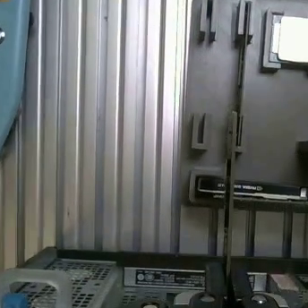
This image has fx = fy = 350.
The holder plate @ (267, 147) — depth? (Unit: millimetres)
Approximately 348 mm.
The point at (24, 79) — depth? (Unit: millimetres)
Approximately 379 mm.
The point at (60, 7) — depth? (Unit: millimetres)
Approximately 378 mm.
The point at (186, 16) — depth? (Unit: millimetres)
Approximately 366 mm.
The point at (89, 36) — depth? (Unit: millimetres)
Approximately 374 mm.
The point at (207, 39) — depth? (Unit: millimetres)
Approximately 354 mm.
